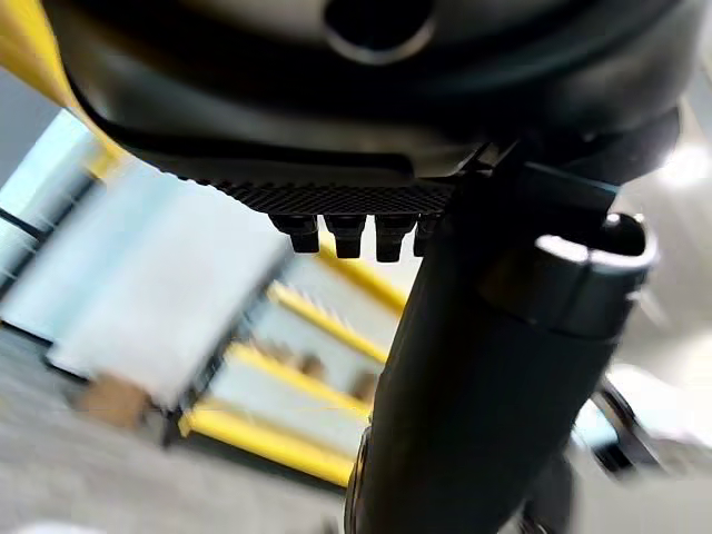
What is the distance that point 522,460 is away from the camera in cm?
6.9

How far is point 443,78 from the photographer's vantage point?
42 mm

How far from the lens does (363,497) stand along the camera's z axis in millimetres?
98

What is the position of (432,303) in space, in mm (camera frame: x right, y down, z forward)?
(12, 4, 65)

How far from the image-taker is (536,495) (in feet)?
0.773

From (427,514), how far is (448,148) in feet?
0.275

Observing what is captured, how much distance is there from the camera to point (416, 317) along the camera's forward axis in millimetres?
69

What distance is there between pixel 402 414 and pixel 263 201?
62 mm

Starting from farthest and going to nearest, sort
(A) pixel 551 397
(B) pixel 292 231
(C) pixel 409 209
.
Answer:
(B) pixel 292 231, (C) pixel 409 209, (A) pixel 551 397

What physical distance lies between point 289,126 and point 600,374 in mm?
66

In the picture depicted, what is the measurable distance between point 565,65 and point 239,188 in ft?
0.204

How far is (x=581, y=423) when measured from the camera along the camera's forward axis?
0.296 metres

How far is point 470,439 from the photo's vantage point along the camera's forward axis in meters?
0.069

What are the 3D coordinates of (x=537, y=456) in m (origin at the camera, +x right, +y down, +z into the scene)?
(0.033, 0.035, 0.068)

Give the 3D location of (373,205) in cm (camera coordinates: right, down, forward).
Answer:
(0.0, -1.9, 8.4)

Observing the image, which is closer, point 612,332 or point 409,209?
point 612,332

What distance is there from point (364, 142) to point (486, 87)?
18 mm

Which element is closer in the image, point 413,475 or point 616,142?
point 616,142

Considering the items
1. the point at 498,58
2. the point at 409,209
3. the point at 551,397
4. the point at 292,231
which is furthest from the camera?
the point at 292,231

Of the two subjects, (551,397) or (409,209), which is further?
(409,209)

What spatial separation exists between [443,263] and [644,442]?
32.4cm

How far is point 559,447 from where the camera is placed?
0.221 ft

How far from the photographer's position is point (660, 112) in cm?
4.8
